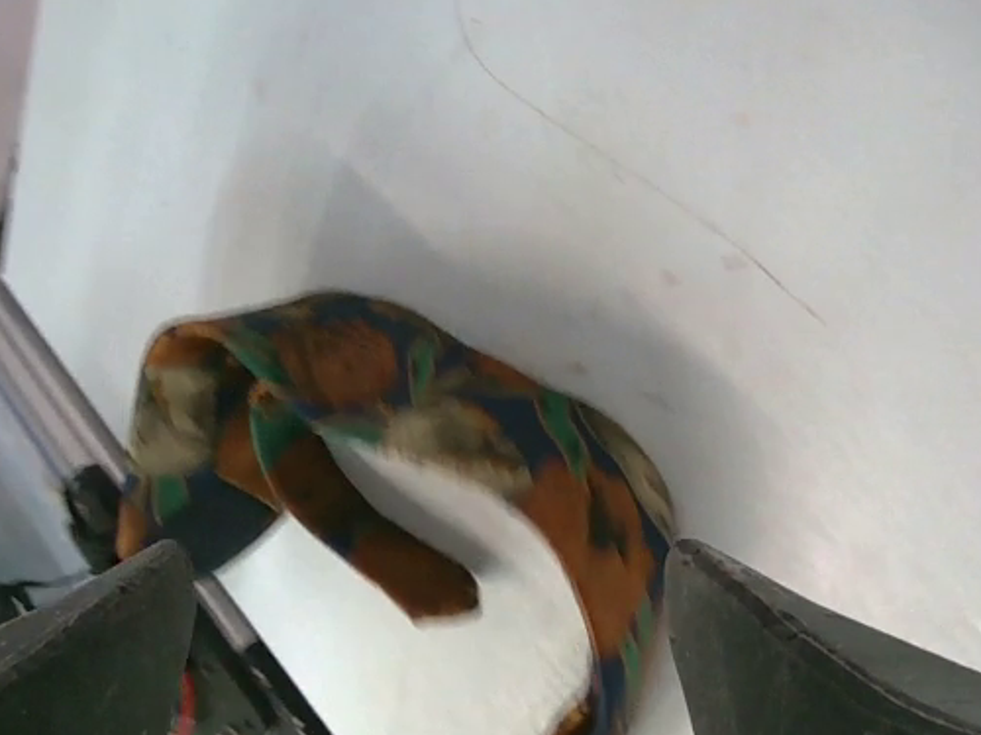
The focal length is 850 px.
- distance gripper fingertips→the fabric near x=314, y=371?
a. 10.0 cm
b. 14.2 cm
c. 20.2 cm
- b
